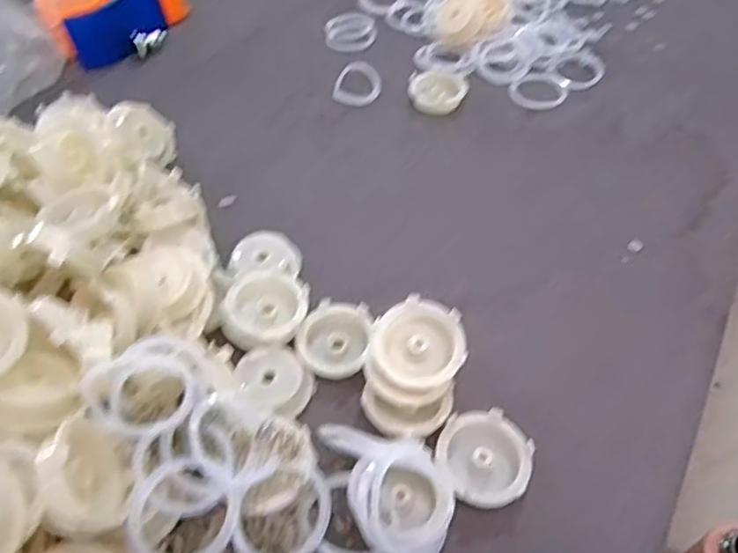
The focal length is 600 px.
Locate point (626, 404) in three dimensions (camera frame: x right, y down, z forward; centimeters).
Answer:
(17.1, 8.5, 39.9)

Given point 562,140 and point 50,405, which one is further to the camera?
point 562,140

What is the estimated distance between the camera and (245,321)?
0.40 metres

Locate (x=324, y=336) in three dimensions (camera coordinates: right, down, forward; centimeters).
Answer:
(-3.1, 4.1, 41.2)

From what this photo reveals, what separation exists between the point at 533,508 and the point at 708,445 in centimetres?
92.8

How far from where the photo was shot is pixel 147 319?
0.38 m

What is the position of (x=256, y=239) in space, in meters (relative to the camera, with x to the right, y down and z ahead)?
(-0.085, -0.028, 0.453)

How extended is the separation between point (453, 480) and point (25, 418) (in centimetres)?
22.9

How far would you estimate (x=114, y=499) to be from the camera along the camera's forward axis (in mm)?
300

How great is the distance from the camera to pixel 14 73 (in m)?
0.58

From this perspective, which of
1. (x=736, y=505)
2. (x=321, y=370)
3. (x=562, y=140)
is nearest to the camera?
(x=321, y=370)

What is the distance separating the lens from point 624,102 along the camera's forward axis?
1.895 ft

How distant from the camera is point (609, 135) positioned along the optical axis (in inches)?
21.33

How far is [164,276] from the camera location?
0.39m

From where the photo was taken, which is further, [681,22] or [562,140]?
[681,22]

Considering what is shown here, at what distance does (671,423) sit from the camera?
38.4cm

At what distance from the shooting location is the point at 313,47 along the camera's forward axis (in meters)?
0.67

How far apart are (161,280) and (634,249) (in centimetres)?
35.0

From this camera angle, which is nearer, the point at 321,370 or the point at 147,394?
the point at 147,394

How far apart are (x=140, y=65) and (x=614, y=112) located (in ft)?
1.63

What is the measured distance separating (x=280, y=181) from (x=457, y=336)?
0.34 meters

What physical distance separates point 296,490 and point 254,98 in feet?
1.48

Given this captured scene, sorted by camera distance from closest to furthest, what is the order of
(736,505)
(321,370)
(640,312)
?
(321,370) → (640,312) → (736,505)
